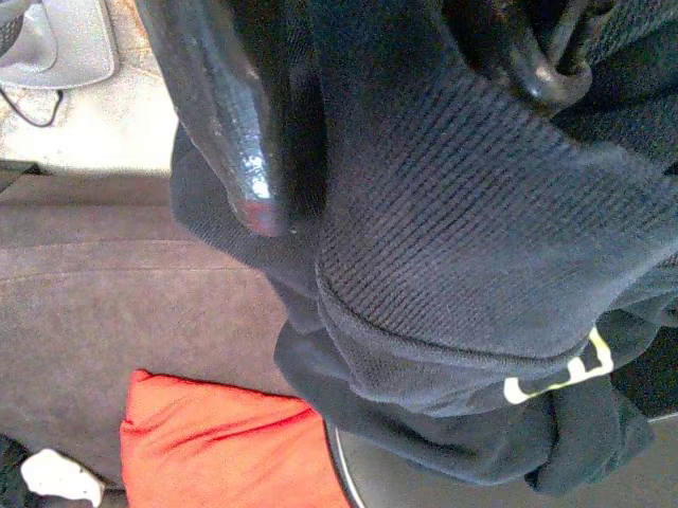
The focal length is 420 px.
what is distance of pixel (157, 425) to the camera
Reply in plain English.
It's roughly 53.3 cm from the lens.
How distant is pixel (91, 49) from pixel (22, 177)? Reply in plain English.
approx 25.1 cm
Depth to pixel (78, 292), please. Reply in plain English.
Somewhere near 49.9 cm.
